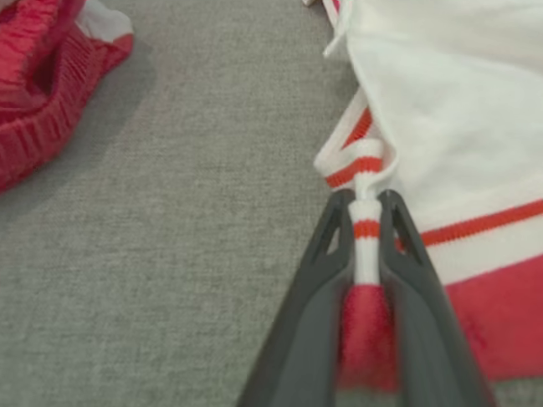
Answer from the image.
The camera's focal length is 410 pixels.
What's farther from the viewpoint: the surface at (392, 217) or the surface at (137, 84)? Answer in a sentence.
It would be the surface at (137, 84).
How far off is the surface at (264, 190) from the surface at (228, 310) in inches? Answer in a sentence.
It's about 1.5 inches.
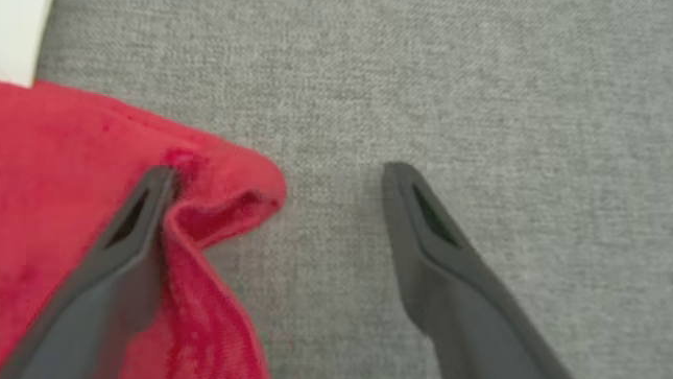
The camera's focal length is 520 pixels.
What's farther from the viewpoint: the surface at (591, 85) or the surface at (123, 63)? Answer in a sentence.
It would be the surface at (591, 85).
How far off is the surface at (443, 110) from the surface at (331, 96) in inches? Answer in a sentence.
It's about 1.0 inches.
